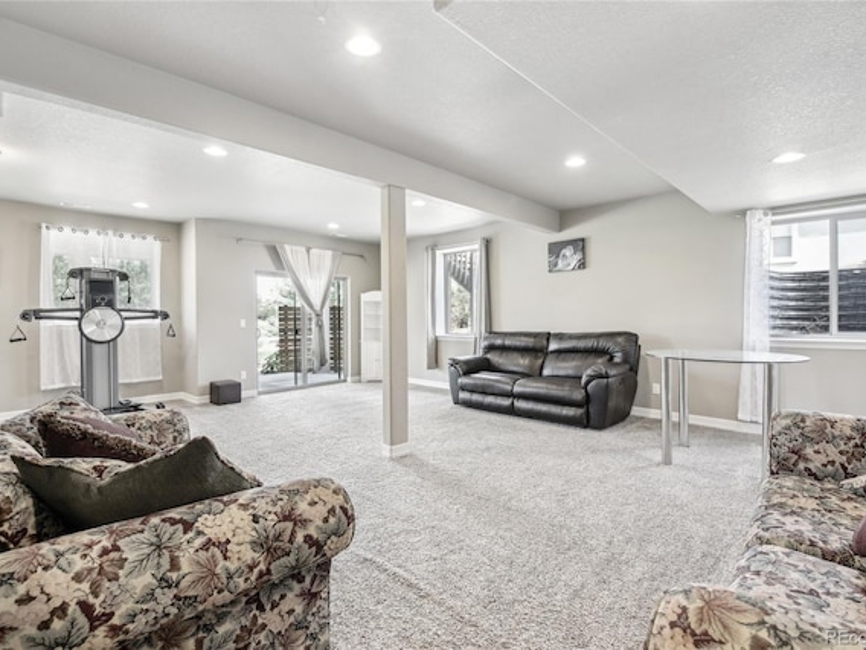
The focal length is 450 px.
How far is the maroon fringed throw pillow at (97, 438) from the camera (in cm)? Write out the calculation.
Edges: (41, 440), (156, 448)
True span ≈ 37.0 cm
Span in pixels = √((156 - 41)² + (448 - 440)²) = 115 px
Depth = focal length · true span / span in pixels = 450 · 37.0 / 115 = 144.8 cm
